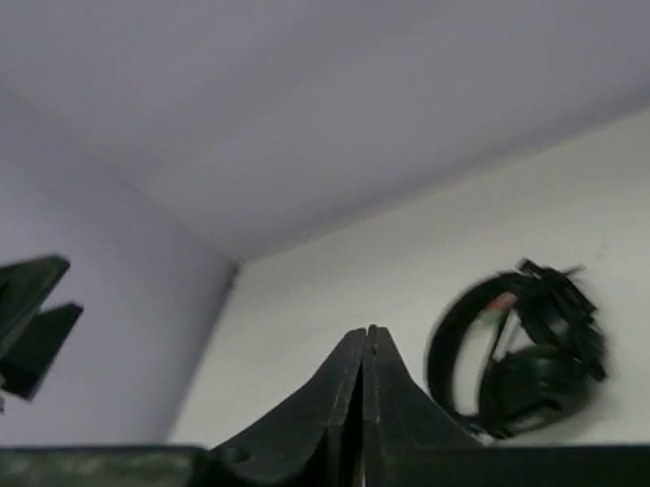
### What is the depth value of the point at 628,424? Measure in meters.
Roughly 0.433 m

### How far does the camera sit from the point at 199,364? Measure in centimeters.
Roughly 103.9 cm

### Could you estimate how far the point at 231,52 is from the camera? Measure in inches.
Roughly 30.1 in

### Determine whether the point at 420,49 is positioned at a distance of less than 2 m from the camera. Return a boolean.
True

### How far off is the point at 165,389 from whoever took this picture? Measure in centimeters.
Roughly 98.5 cm

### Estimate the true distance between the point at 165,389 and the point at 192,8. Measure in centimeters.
Roughly 58.2 cm

